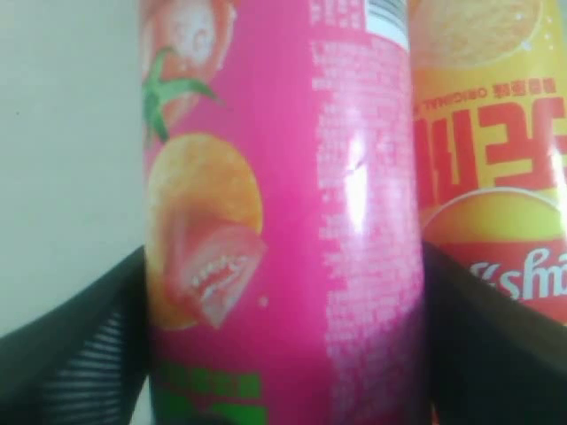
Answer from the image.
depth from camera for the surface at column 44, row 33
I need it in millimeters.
252 mm
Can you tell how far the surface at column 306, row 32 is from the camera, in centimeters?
8.5 cm
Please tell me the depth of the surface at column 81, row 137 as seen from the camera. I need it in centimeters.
24.0 cm
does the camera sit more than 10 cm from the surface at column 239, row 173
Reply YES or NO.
NO
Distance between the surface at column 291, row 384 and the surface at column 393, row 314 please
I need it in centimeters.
2.5 cm
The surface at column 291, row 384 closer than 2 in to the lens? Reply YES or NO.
NO
